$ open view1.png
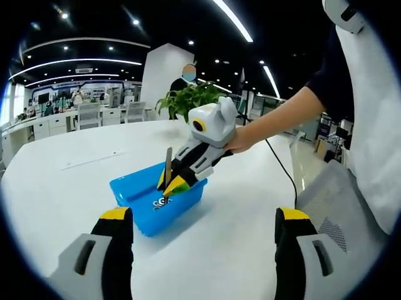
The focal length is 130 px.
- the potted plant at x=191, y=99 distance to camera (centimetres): 63
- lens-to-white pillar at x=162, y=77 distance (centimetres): 276
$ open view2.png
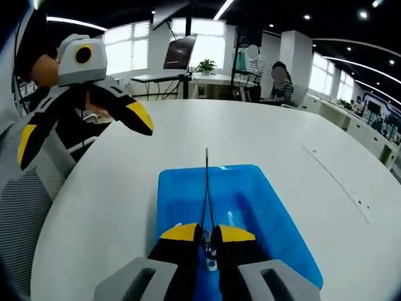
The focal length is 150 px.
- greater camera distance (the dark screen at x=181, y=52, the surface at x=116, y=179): dark screen at x=181, y=52
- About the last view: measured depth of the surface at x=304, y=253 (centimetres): 8
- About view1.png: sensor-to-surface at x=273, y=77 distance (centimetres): 372
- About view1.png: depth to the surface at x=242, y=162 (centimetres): 52
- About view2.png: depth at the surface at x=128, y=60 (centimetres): 349
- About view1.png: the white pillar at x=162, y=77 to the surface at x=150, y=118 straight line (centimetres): 105
